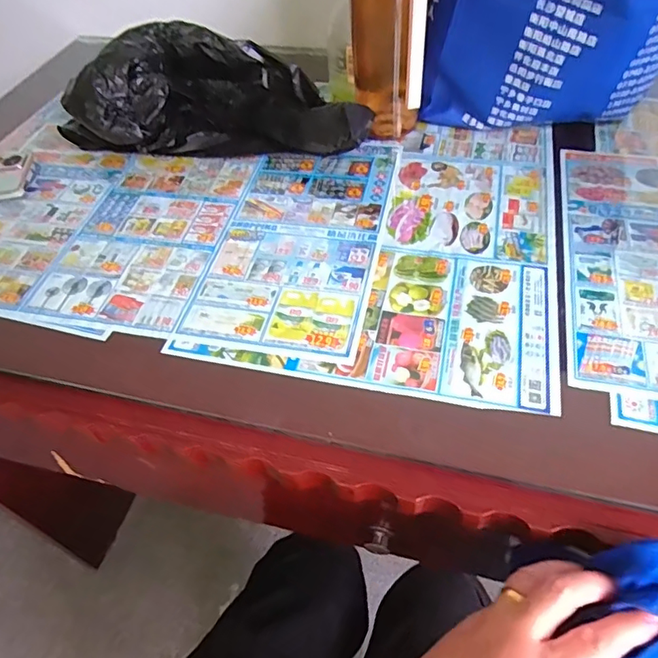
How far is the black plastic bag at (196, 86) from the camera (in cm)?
56.8
